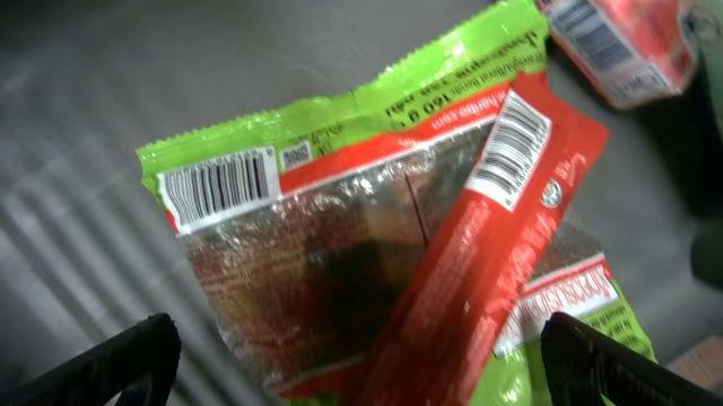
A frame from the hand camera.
Query: How far should the jaws open to grab the barcode label at (521, 130)? (Unit: centimetres) Leave out the unit.
Result: 1.5
Query: What's the 3D distance the red stick sachet at (427, 356) to the barcode label at (521, 130)? (Unit: centimetres) Leave out the unit.
Result: 6.8
Query: How much distance separates the camera from the barcode label at (521, 130)? (Unit: centimetres) Leave out the unit.
Result: 10.4
